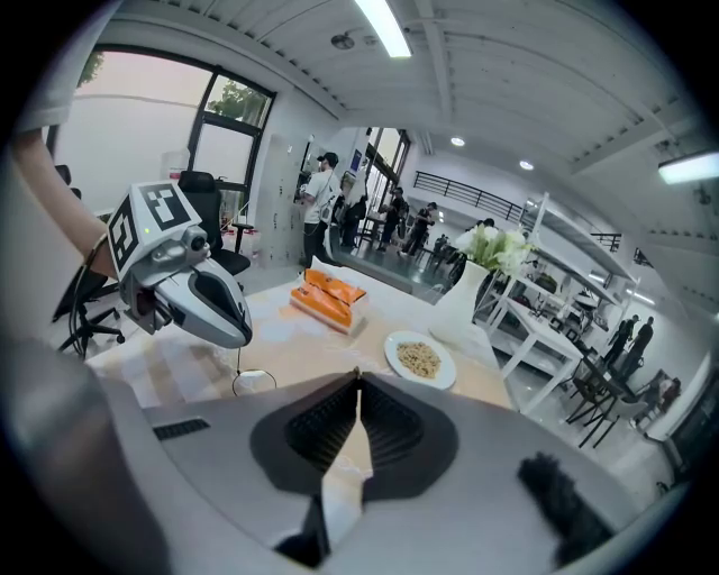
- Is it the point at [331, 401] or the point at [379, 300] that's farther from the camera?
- The point at [379, 300]
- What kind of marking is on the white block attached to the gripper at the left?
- It has black square patterns on white, like printed tracking markers.
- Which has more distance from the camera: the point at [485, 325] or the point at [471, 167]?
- The point at [471, 167]
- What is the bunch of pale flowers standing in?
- A white vase
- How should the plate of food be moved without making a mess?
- Grip it by the rim and keep it level so the food doesn't slide off.
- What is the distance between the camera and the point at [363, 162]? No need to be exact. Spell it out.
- Three hundred thirty-six centimetres
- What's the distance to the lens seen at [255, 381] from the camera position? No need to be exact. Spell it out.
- Eighteen centimetres
